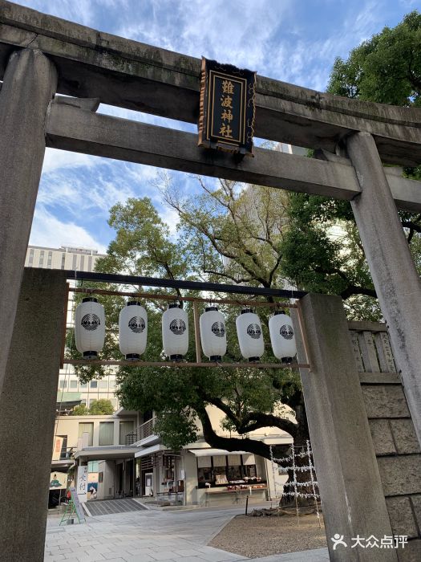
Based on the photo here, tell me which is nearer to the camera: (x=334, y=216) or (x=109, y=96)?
(x=109, y=96)

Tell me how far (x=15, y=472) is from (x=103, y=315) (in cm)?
181

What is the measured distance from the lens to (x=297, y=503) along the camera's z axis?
1197 centimetres

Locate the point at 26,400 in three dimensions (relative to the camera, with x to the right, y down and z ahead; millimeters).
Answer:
(-1865, 1209, 3854)

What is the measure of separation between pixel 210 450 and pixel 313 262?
13.5m

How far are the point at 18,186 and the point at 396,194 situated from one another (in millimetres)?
5028

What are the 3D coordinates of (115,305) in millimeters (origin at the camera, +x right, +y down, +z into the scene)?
(-3039, 786, 12188)

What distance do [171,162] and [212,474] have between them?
1940cm

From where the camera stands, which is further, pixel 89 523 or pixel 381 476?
pixel 89 523

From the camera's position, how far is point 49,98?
13.8 feet

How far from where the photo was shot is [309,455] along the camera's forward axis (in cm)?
1195

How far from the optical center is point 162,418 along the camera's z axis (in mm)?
13477

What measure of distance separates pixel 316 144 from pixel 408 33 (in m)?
4.78

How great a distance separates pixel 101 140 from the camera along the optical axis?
14.1 ft

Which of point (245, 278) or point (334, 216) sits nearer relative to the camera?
point (334, 216)

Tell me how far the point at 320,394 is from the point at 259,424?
9.66 metres

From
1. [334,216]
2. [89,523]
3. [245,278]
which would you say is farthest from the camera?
[89,523]

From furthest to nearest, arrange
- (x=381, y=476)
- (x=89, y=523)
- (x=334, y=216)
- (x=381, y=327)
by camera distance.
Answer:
1. (x=89, y=523)
2. (x=334, y=216)
3. (x=381, y=327)
4. (x=381, y=476)

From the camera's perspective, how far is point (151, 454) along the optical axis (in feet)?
82.6

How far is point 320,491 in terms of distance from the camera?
4859mm

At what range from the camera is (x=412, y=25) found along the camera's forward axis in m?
8.66

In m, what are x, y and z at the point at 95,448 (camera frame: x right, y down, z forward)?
(-8.63, 12.50, 28.36)

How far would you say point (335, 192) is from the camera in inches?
209
